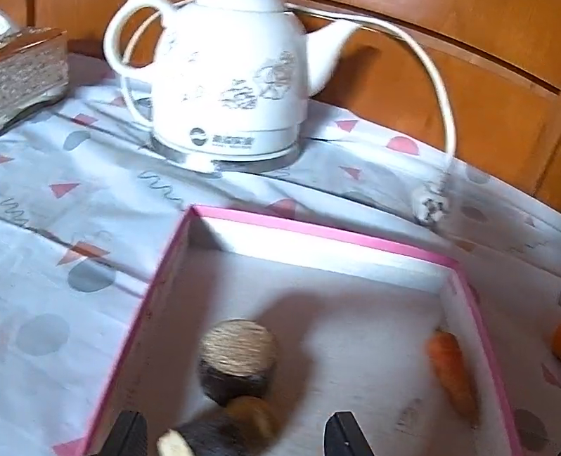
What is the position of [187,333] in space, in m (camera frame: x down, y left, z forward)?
(0.055, 0.049, 0.218)

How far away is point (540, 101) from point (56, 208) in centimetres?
50.1

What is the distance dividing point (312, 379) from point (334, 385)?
1.2cm

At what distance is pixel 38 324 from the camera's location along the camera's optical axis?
0.205 m

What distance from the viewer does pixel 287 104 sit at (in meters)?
0.372

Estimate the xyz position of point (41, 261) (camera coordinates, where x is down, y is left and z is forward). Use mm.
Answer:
(17, 151, 246)

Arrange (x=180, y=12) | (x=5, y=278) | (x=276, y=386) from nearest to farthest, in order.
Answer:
1. (x=276, y=386)
2. (x=5, y=278)
3. (x=180, y=12)

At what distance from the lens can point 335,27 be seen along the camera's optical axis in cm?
37.3

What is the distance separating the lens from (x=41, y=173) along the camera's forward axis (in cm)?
33.9

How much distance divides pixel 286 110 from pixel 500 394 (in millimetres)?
282

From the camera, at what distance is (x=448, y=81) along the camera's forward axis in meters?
0.448

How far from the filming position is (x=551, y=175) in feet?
1.478

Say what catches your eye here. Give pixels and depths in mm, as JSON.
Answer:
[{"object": "carrot", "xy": [453, 375], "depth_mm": 215}, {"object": "pink-rimmed white box", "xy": [168, 266], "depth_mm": 233}, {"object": "white kettle", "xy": [238, 76], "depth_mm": 344}]

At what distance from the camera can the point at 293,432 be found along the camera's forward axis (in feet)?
0.595

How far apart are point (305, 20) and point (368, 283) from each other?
13.26 inches

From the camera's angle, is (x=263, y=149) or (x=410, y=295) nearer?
(x=410, y=295)

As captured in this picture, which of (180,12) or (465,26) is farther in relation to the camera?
(465,26)

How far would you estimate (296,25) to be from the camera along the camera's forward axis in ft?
1.187
